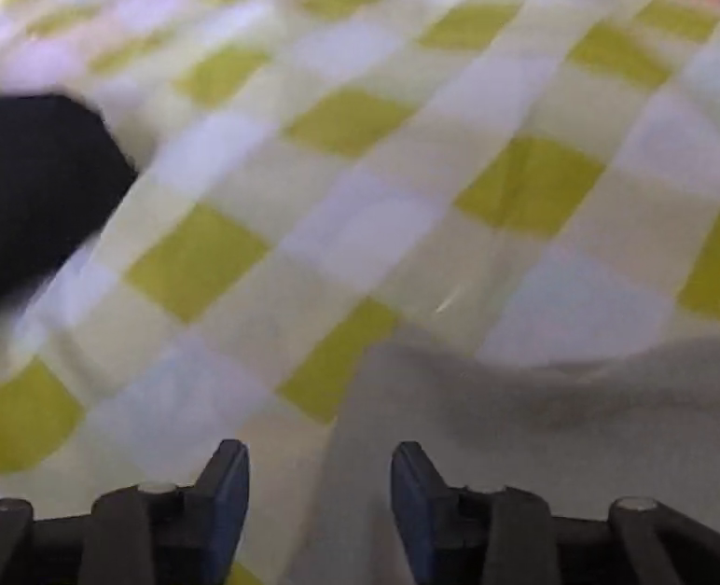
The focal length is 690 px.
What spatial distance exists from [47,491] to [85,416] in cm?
3.7

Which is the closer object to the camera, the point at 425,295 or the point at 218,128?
the point at 425,295

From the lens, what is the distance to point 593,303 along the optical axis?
247 millimetres

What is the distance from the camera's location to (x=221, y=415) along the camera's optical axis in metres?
0.26

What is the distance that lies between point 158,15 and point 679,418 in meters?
0.48

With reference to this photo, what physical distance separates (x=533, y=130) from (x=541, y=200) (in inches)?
1.91

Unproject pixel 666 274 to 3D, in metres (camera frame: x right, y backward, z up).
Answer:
(0.119, -0.252, 0.007)

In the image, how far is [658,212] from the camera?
0.27 meters

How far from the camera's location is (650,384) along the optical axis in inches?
7.18

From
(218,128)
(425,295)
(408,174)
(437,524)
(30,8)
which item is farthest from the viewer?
(30,8)

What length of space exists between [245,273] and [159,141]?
0.420 feet

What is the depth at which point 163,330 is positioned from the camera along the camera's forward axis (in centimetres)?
29.0

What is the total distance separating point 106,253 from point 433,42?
22.8 centimetres

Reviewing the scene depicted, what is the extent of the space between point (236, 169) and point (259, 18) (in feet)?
0.55

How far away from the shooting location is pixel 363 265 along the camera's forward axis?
29.2 centimetres

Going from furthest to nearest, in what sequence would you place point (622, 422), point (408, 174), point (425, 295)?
point (408, 174)
point (425, 295)
point (622, 422)

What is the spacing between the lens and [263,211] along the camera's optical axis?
325 mm

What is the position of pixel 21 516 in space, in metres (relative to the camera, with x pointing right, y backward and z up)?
(-0.043, -0.079, -0.029)

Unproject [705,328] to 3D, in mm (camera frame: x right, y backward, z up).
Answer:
(127, -232, -13)

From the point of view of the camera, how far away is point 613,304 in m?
0.24

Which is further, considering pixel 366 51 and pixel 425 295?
pixel 366 51

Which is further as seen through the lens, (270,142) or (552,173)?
(270,142)

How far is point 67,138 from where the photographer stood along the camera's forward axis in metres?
0.35
